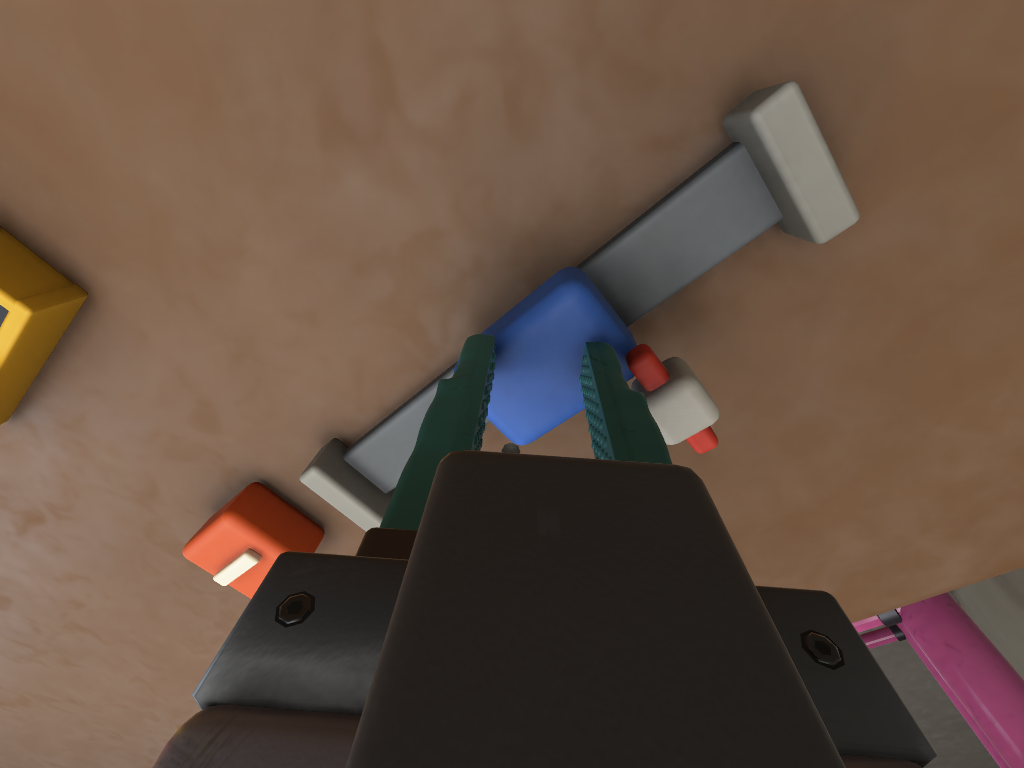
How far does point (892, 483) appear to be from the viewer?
0.791ft

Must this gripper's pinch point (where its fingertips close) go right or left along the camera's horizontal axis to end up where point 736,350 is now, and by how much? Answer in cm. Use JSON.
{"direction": "right", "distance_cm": 10.0}

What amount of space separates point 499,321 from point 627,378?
59 millimetres

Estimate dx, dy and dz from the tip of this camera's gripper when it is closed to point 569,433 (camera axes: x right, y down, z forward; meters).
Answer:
(0.022, 0.038, 0.074)

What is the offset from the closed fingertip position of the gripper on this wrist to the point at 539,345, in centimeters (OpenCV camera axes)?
(0.0, -0.5, -0.2)

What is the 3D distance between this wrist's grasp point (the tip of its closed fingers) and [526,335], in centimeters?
1.0

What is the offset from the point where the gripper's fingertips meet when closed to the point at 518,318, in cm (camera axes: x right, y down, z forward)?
(-0.8, -1.5, 0.0)

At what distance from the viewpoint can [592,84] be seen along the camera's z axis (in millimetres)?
164

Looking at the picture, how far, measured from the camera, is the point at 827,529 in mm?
261

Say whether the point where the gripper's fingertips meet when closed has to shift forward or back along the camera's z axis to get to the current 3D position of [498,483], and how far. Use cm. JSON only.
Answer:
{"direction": "back", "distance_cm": 12.2}

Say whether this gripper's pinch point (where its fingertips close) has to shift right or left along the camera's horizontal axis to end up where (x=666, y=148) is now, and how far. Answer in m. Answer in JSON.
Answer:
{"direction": "right", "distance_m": 0.052}

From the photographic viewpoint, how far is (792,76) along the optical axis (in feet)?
0.518

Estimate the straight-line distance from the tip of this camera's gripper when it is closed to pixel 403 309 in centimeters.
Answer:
8.4

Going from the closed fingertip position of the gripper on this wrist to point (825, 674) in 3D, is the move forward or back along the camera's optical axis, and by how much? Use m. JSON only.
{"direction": "back", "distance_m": 0.117}

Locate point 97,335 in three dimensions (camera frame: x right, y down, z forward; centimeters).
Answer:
(-22.8, -2.7, 23.4)

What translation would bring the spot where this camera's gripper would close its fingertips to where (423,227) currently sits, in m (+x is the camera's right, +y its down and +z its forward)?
(-0.051, -0.061, 0.026)

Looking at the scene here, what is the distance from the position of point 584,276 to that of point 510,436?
7.5cm

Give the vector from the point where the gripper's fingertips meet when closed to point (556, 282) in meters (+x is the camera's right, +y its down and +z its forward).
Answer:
(0.007, -0.029, -0.002)

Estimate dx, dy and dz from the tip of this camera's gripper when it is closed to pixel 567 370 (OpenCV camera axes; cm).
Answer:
(1.2, 0.5, 0.3)

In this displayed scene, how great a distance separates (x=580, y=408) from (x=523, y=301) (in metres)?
0.052
